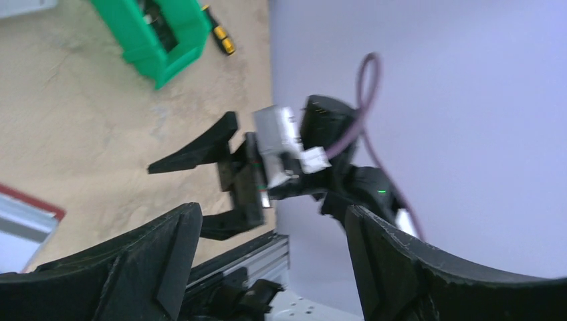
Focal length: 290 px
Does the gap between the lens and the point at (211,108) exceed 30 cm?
yes
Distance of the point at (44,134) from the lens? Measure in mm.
337 mm
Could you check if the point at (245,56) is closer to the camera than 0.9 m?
yes
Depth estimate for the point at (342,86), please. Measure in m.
0.72 m
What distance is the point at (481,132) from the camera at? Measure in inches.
23 in
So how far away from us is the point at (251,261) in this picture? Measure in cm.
68 cm
